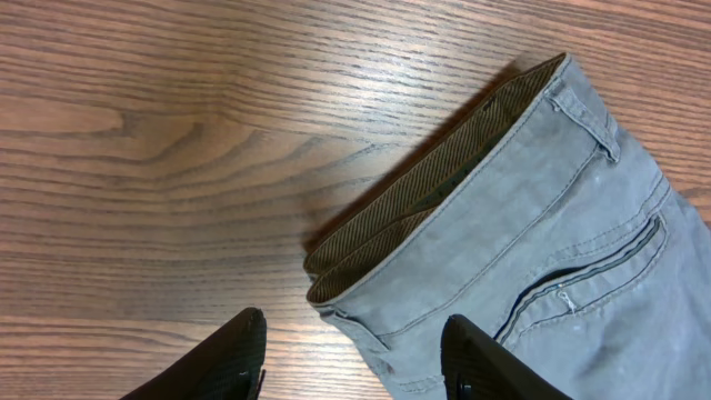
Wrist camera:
In metres, how far is the stitched back pocket from the fingertips along x, y and z, given camera axes x right, y down, z forward? Positive values mean it lies in that axis's positive direction from the fingertips. -> (0.148, 0.025, 0.145)
